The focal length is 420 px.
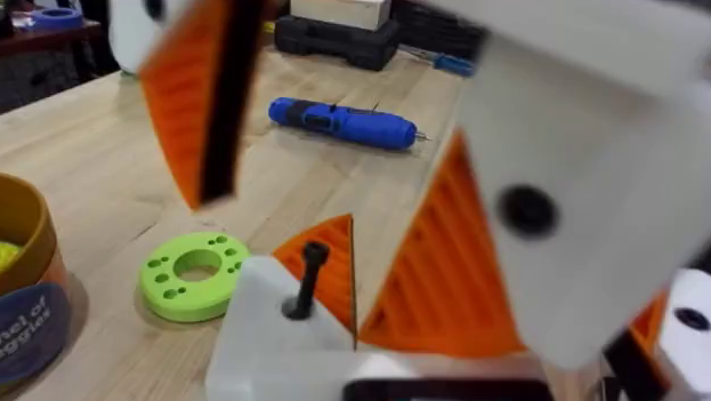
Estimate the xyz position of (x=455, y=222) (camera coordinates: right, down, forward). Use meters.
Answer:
(0.026, 0.006, 0.110)

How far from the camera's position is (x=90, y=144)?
49.2 centimetres

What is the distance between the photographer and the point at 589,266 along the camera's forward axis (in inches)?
3.05

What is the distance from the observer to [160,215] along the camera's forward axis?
40.6 cm

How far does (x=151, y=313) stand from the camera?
31.7 cm

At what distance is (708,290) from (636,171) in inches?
4.73

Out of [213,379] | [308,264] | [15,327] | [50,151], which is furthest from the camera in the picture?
[50,151]

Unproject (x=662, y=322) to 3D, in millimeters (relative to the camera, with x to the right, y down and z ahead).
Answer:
(105, 42, 142)

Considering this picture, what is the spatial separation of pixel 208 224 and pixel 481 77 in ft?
1.203

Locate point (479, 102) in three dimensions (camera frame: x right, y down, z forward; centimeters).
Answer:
(2.4, -1.9, 8.0)

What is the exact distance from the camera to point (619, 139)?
0.065 meters

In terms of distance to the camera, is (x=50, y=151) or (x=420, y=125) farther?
(x=420, y=125)

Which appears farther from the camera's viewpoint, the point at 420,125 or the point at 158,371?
the point at 420,125

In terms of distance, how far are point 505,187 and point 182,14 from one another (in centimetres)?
11.9

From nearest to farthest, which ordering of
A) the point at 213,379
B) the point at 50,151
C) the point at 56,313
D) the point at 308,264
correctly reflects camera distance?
the point at 213,379 → the point at 308,264 → the point at 56,313 → the point at 50,151

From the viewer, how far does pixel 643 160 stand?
6.4 cm

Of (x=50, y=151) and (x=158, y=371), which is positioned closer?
(x=158, y=371)

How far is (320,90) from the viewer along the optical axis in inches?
26.56

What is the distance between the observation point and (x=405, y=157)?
538 mm

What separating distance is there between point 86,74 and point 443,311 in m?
2.306

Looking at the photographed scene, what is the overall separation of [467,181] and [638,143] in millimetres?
42

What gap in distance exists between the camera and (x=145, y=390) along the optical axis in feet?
0.890

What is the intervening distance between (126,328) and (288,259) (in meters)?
0.202
